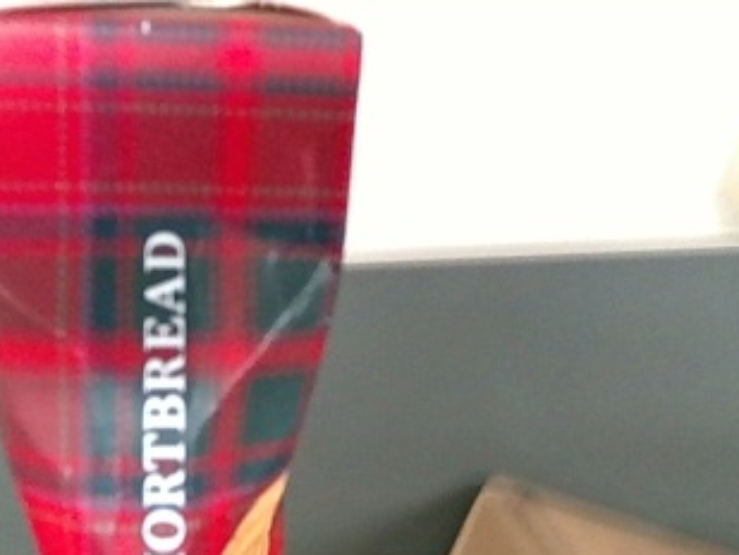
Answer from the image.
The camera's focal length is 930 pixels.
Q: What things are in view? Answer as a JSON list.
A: ["red tartan shortbread package", "brown object at the bottom right", "grey panel", "bright white background"]
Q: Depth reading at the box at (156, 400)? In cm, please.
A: 9.5 centimetres or so.
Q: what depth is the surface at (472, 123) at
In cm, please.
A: About 51.7 centimetres.
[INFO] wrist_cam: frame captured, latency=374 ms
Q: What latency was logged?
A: The logged latency was 374 ms.
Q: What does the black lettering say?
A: The lettering is white, not black, and the visible part reads "ORTBREAD".
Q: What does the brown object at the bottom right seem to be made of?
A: It looks like it is made of cardboard.
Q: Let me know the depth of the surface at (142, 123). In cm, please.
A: About 8.9 centimetres.
